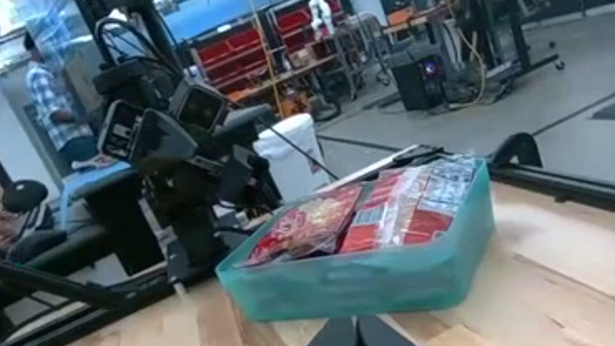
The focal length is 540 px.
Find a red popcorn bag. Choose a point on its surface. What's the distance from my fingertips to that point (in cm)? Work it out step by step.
Where the fingertips would meet: pixel (357, 341), depth ≈ 10.9 cm
Red popcorn bag: pixel (306, 233), depth ≈ 53.5 cm
Forward = object depth - fingertip depth = 53.5 - 10.9 = 42.6 cm
Right of the fingertips ≈ -0.9 cm
Down from the fingertips ≈ -3.4 cm
Distance = √(forward² + right² + down²) = √(42.6² + (-0.9)² + (-3.4)²) = 42.7 cm
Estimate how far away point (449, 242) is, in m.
0.437
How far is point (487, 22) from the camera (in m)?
4.953
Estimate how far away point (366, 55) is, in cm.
571.7
